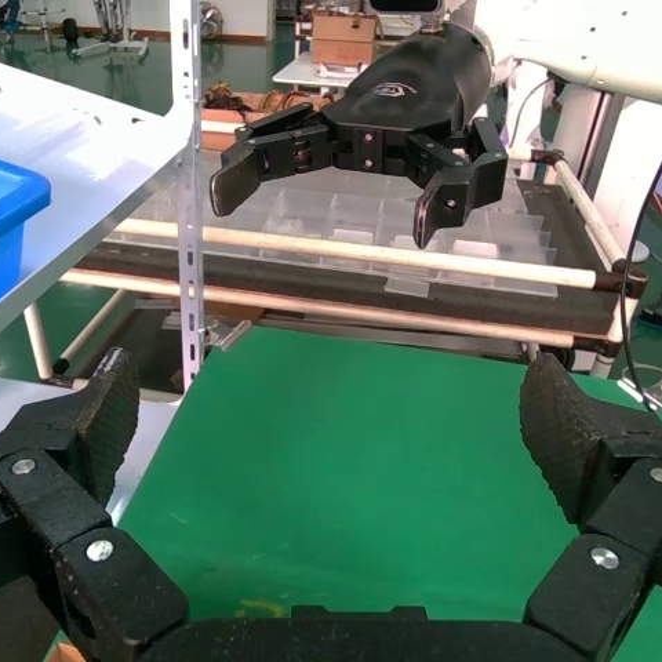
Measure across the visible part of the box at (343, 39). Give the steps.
Real span ~ 33.2 cm
Edge pixels: (312, 39), (374, 39)
Span in the image = 374 - 312 = 62 px
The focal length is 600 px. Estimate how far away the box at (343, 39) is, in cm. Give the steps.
Distance = focal length * real span / span in the image = 600 * 33.2 / 62 = 321.3 cm
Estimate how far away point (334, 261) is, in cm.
102.9
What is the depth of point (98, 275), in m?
1.065
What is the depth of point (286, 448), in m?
0.648
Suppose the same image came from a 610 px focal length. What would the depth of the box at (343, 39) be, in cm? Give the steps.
Distance = focal length * real span / span in the image = 610 * 33.2 / 62 = 326.6 cm
